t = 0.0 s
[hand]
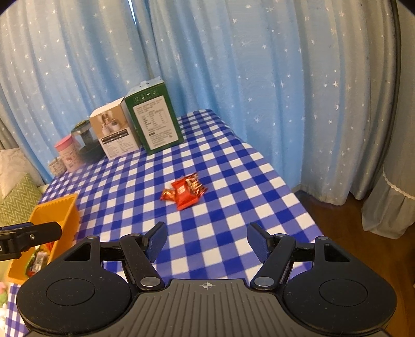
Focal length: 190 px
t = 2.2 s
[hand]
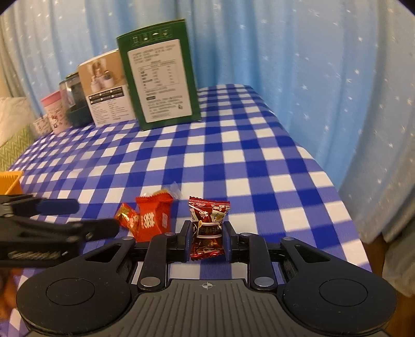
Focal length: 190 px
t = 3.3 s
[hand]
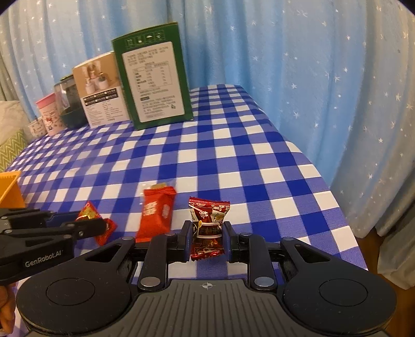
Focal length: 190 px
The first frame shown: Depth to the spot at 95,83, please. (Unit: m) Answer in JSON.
{"estimate_m": 0.76}
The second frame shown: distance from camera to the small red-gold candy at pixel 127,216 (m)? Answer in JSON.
{"estimate_m": 0.19}
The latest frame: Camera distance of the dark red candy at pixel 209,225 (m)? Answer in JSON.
{"estimate_m": 0.14}
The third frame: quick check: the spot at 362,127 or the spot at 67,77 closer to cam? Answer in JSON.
{"estimate": "spot at 67,77"}
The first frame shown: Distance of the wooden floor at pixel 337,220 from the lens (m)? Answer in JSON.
{"estimate_m": 1.04}
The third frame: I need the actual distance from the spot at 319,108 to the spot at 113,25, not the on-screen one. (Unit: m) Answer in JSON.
{"estimate_m": 0.86}
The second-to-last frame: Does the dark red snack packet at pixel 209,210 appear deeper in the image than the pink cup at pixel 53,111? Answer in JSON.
{"estimate": false}
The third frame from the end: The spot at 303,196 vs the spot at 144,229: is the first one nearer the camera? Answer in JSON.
{"estimate": false}
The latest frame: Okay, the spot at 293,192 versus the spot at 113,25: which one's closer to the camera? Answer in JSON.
{"estimate": "spot at 293,192"}
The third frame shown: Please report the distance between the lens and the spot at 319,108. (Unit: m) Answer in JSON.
{"estimate_m": 0.59}
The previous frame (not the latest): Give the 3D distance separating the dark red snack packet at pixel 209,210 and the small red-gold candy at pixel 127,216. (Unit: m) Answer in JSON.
{"estimate_m": 0.10}
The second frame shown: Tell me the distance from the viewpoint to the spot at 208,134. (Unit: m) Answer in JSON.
{"estimate_m": 0.33}
